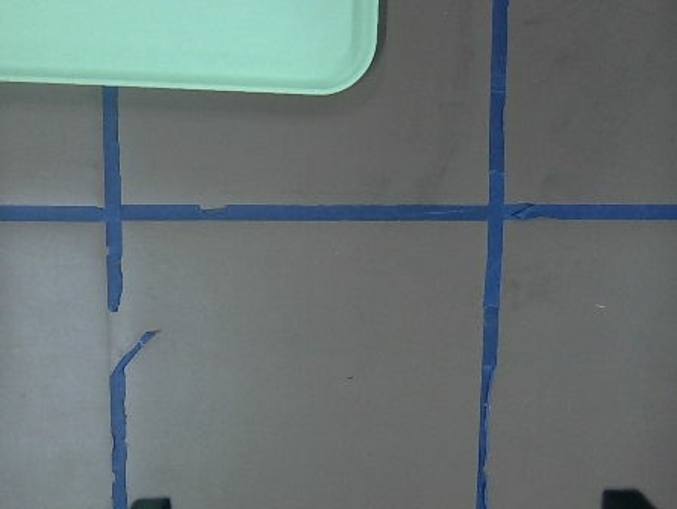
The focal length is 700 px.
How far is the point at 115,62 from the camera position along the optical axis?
432 millimetres

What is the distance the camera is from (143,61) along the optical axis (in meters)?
0.433

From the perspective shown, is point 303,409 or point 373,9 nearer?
point 373,9

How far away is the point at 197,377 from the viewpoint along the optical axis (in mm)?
459

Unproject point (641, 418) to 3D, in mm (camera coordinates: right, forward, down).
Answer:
(206, 479, 112)

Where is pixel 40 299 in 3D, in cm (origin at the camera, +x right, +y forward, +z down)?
(-19.1, 44.7, 2.9)

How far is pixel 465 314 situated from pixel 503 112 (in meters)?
0.132

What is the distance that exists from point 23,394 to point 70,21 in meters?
0.238

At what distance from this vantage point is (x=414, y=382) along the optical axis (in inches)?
18.39

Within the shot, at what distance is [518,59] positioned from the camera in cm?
44.7

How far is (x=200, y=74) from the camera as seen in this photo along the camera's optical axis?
1.428 feet

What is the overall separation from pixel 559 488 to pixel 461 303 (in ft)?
0.482

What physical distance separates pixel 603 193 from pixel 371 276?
0.160 metres

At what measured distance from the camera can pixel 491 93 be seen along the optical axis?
0.449m

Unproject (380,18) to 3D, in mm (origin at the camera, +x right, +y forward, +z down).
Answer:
(26, 439, -147)

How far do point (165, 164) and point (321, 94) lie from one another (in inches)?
4.24

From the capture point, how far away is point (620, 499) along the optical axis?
0.139 meters

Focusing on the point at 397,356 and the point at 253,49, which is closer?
the point at 253,49

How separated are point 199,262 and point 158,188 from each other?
5.4 centimetres

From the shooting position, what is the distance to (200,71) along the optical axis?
0.435 metres
